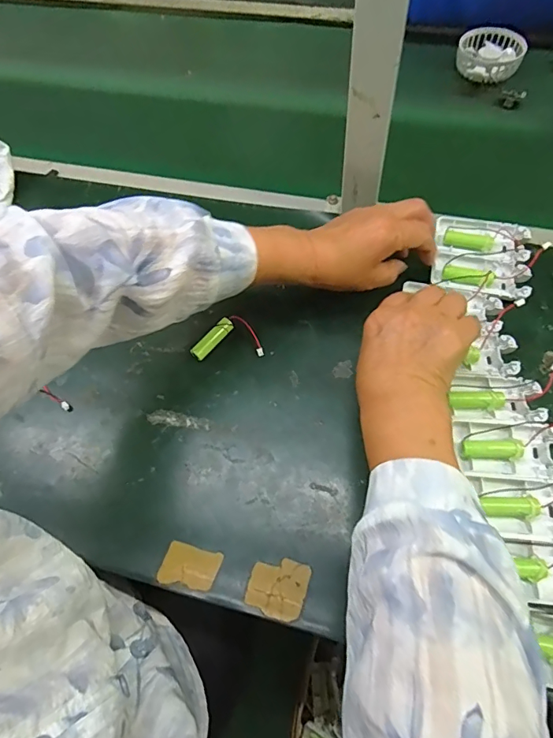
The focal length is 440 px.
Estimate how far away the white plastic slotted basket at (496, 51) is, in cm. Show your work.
Edges: (455, 52), (526, 52)
Actual span ≈ 10.1 cm
Span in pixels = 526 - 455 = 71 px
Depth = focal length × actual span / span in pixels = 440 × 10.1 / 71 = 62.6 cm
